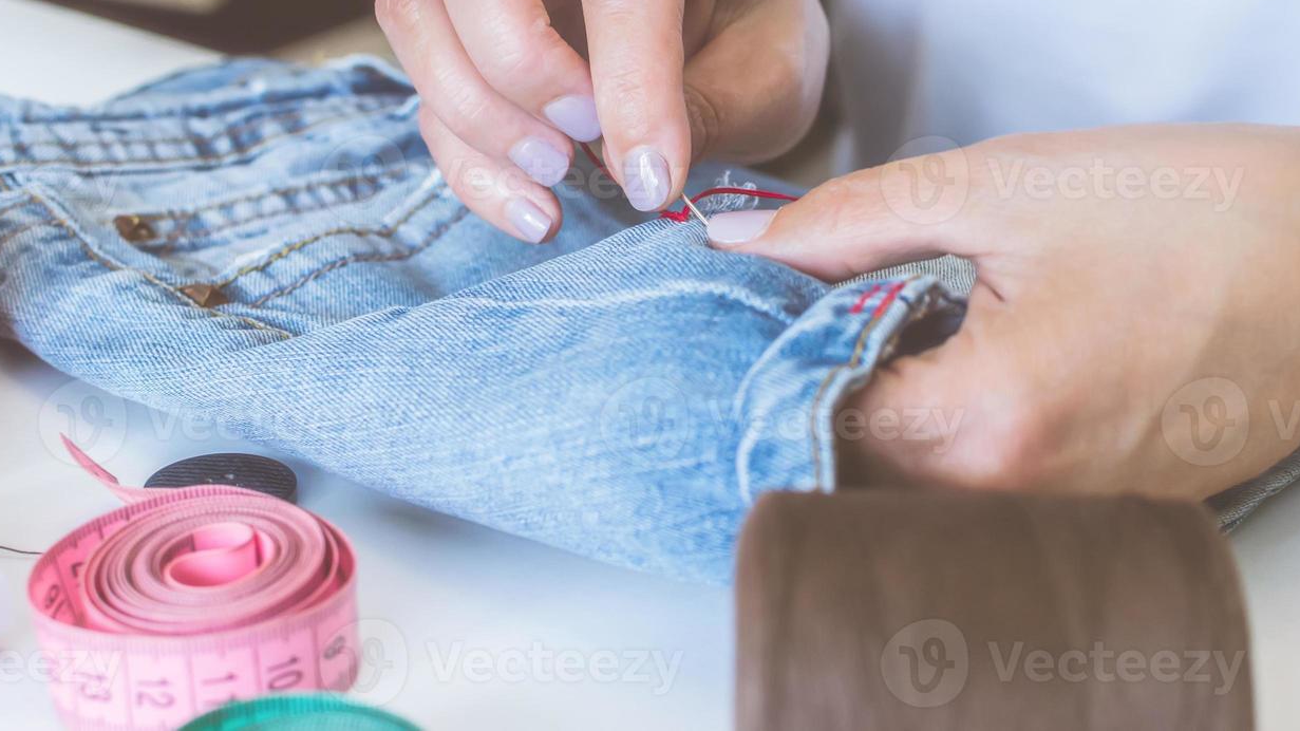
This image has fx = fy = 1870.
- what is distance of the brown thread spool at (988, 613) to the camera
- 231 mm
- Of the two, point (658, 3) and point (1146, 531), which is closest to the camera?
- point (1146, 531)
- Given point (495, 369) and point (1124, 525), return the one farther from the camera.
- point (495, 369)
